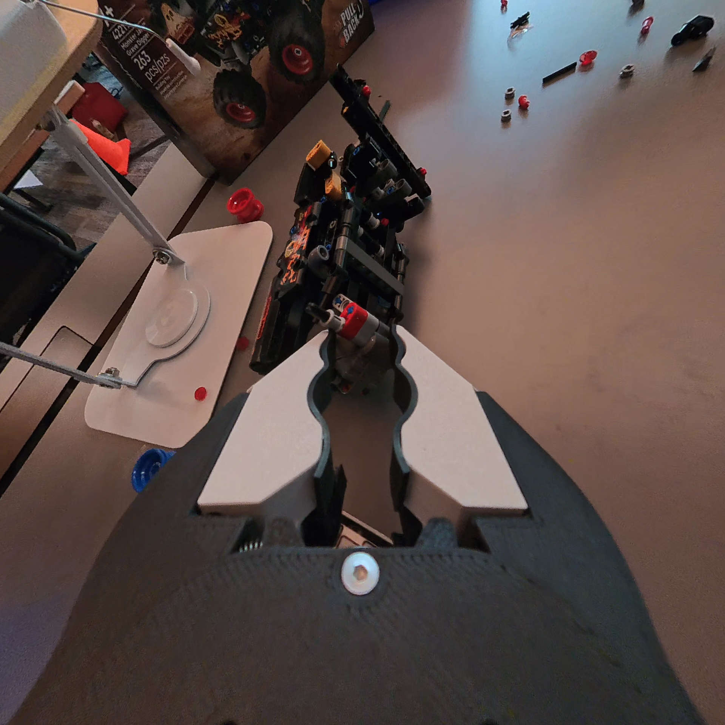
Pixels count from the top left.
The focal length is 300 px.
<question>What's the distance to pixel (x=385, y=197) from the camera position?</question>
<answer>~195 mm</answer>
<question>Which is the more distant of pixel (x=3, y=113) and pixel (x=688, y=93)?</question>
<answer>Pixel (x=688, y=93)</answer>
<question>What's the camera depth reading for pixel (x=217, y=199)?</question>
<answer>~361 mm</answer>
